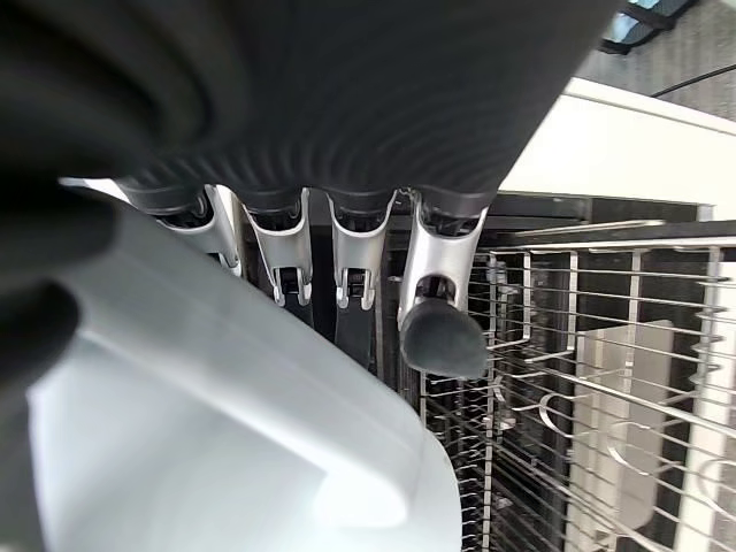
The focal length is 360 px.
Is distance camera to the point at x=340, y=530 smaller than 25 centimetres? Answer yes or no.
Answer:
yes
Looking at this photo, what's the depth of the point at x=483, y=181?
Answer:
7.1 centimetres
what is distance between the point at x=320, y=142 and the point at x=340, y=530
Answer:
10.8 centimetres
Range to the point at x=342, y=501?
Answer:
9.8 centimetres
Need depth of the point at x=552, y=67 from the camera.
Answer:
5.3 centimetres
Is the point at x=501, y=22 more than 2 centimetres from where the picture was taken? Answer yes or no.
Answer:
yes
